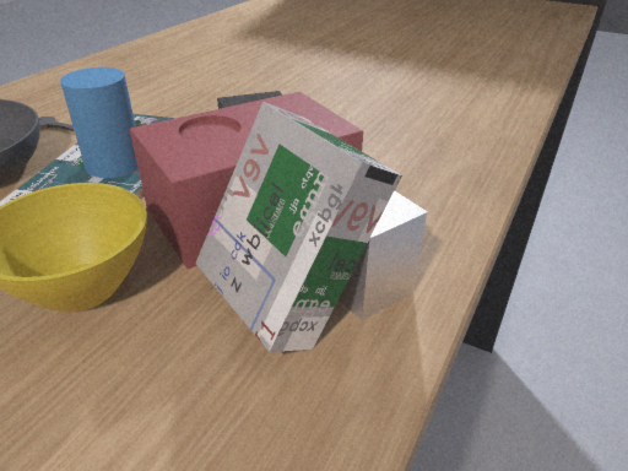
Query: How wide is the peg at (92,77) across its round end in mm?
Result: 42
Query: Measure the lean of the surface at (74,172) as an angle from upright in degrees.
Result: 90
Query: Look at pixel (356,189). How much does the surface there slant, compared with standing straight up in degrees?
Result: 1
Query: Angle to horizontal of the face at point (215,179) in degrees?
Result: 90
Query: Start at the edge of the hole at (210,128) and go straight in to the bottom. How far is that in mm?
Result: 4
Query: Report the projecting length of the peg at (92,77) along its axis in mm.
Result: 68
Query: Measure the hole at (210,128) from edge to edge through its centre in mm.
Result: 39
